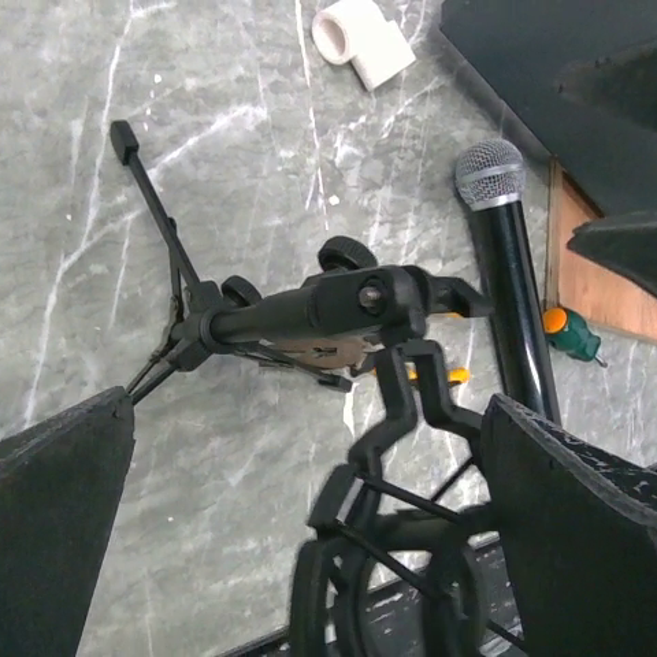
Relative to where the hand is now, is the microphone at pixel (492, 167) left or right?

Hmm, right.

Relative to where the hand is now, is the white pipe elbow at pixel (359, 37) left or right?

Hmm, right.

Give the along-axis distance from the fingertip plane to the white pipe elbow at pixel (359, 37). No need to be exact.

About 30 centimeters along the axis.

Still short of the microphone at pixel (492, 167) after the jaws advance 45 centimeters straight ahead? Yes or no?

No

